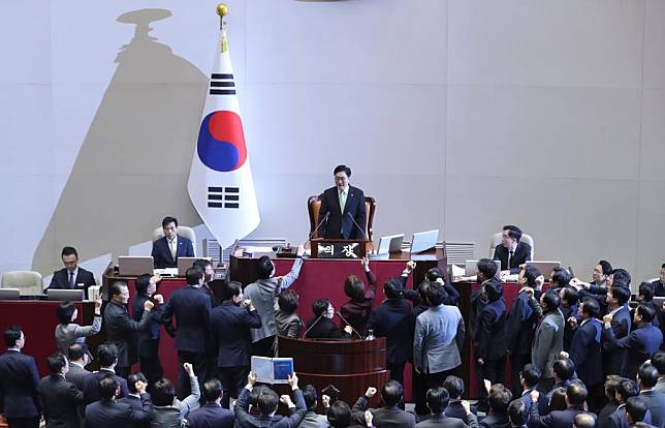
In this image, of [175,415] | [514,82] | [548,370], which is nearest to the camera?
[175,415]

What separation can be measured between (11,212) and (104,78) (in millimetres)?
2034

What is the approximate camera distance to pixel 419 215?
2577cm

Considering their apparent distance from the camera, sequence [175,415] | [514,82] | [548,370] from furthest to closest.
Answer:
[514,82]
[548,370]
[175,415]

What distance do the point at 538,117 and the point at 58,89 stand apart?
577cm

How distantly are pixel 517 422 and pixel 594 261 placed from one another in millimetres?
11759

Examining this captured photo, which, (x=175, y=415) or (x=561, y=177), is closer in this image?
(x=175, y=415)

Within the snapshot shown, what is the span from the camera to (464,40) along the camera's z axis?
25312 millimetres

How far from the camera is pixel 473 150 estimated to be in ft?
84.0

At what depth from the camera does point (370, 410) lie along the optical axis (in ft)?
48.8

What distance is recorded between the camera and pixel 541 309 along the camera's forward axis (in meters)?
18.6

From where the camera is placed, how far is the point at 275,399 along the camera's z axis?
14.6m

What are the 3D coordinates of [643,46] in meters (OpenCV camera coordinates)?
(3.70, -2.00, 25.34)

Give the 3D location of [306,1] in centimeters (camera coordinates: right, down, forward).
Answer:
(-31, -253, 2537)

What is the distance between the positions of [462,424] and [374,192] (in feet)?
36.9

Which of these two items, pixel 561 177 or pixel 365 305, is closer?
pixel 365 305

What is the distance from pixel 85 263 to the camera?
85.4 feet

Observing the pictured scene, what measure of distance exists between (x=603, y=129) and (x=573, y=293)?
25.1 ft

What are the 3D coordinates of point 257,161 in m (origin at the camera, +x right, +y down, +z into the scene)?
(-0.91, -0.63, 25.77)

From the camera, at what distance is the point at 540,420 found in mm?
14859

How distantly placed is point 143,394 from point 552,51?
11207 millimetres

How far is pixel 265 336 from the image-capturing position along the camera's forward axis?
19297 mm

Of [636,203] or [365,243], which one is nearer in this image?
[365,243]
